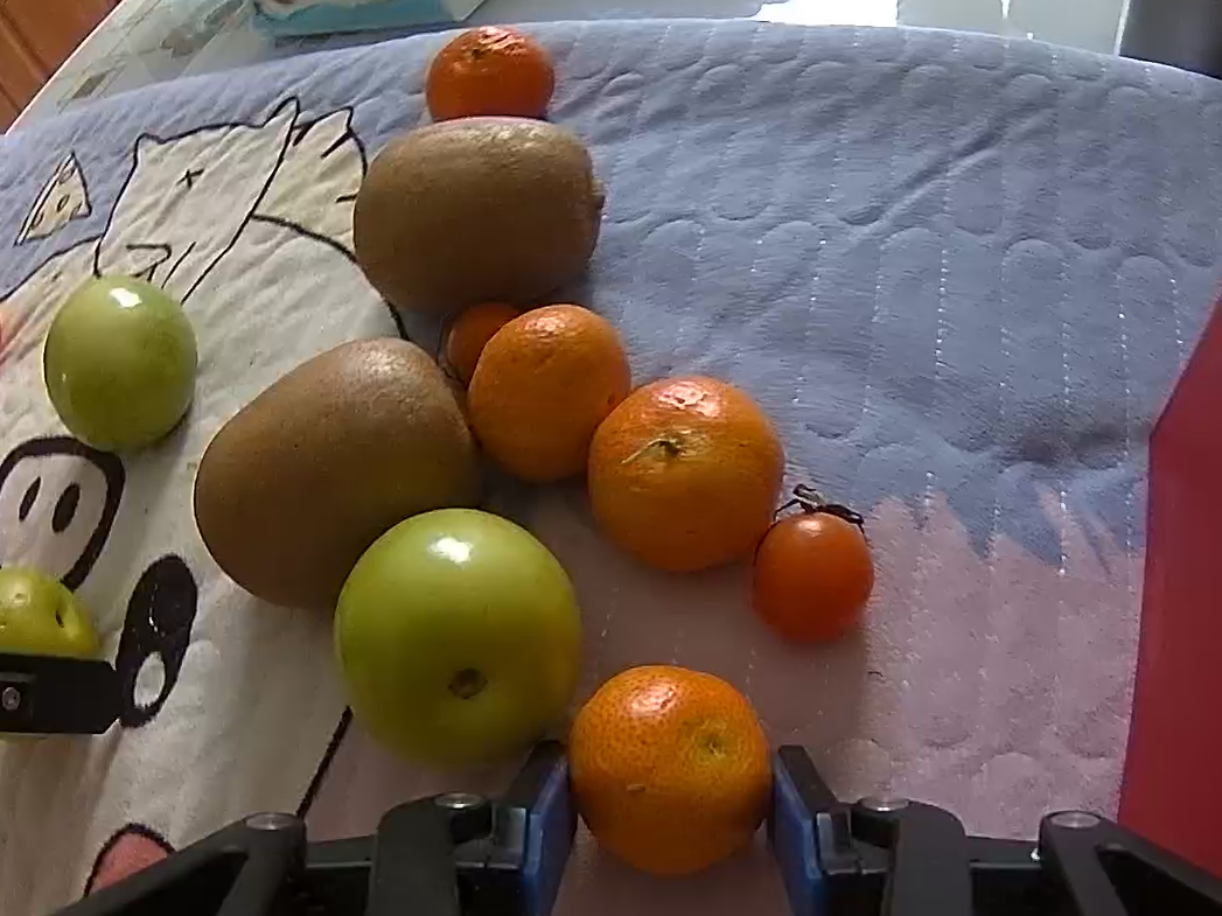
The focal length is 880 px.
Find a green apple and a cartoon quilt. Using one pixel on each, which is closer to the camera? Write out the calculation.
Green apple: at (460, 615), depth: about 14.7 cm
Cartoon quilt: at (959, 257), depth: about 20.8 cm
Comparison: 14.7 < 20.8
Closer: green apple
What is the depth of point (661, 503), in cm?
16.9
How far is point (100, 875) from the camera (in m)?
0.175
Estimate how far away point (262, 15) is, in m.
0.348
